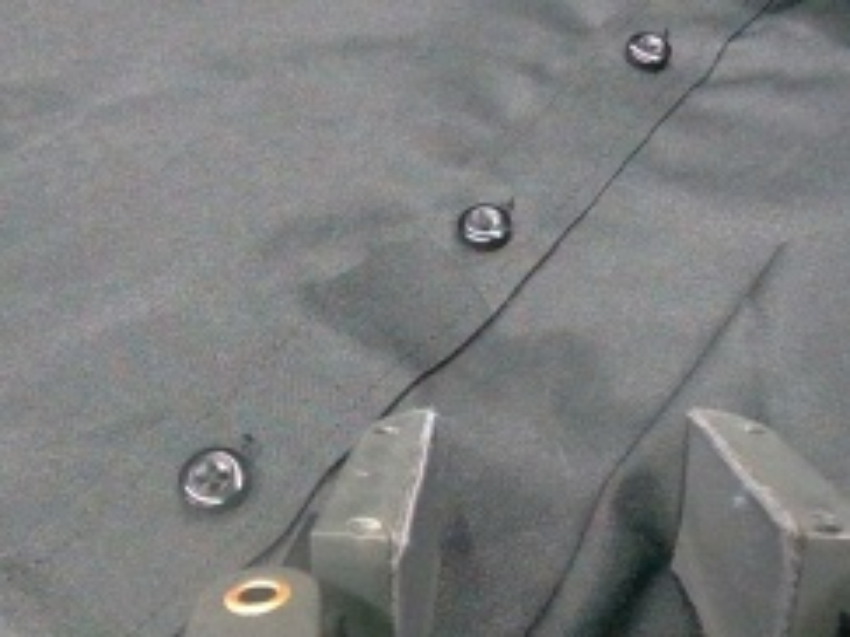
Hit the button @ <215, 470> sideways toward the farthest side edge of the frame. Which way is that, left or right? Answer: Right.
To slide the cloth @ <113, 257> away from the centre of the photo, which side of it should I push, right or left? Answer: Right.
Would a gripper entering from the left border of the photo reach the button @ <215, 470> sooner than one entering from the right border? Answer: Yes.
